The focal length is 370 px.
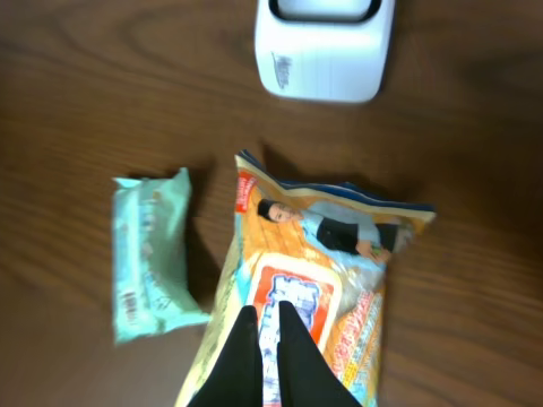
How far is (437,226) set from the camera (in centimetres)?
25.8

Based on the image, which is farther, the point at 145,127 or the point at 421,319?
the point at 145,127

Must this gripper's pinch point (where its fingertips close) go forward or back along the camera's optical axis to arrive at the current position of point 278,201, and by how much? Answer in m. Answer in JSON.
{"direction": "forward", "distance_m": 0.133}

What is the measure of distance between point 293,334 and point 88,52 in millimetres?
357

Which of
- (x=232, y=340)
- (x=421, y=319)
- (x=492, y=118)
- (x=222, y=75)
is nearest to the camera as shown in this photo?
(x=232, y=340)

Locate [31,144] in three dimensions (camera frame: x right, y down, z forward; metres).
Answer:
(-0.220, -0.054, 0.325)

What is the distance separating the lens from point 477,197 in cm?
25.8

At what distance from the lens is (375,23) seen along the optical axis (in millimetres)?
225

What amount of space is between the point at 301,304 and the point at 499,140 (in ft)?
0.609

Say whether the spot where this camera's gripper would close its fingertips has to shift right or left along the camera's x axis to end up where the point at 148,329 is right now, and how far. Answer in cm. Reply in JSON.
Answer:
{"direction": "left", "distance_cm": 8.1}

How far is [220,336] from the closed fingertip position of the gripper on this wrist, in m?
0.139

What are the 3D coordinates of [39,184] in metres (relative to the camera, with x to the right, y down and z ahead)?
(-0.206, -0.016, 0.315)

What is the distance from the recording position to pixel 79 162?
0.313 meters

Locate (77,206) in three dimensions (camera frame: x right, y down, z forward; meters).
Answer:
(-0.165, 0.002, 0.304)

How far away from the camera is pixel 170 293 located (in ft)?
0.770

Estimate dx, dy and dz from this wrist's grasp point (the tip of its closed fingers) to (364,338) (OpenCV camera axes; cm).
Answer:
(5.7, 4.3, 11.7)

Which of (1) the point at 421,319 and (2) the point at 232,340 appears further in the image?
(1) the point at 421,319

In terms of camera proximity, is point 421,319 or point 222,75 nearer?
point 421,319

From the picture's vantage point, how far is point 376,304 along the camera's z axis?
217mm

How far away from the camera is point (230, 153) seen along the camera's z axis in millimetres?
293

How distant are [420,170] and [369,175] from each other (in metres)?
0.036

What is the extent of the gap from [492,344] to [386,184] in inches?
4.82

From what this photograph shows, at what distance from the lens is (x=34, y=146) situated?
0.324 meters

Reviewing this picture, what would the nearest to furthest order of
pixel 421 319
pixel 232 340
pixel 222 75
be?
1. pixel 232 340
2. pixel 421 319
3. pixel 222 75

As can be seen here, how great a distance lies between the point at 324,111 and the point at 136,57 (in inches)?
7.04

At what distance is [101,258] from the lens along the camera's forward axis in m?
0.291

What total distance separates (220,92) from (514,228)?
240 mm
